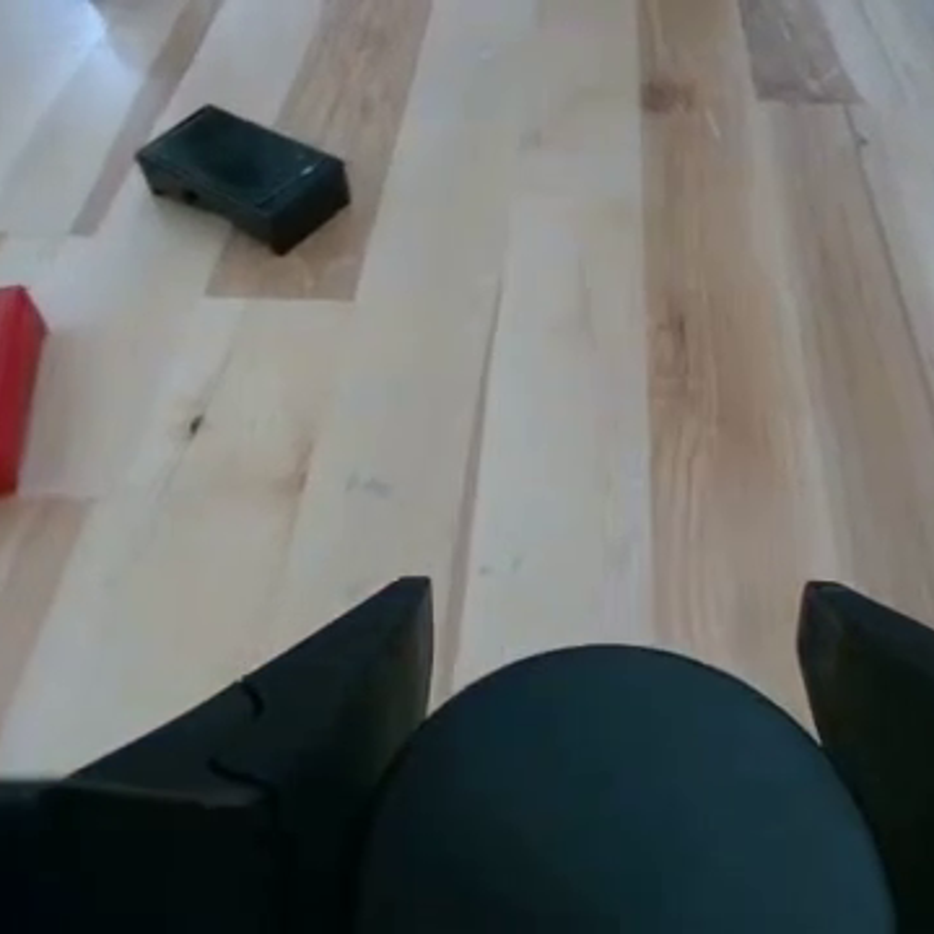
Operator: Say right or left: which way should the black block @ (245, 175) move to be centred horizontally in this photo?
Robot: right
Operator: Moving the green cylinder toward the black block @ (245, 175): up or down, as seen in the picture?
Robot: up
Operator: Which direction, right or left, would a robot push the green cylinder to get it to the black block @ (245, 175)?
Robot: left
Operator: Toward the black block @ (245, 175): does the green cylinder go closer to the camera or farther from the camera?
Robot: farther
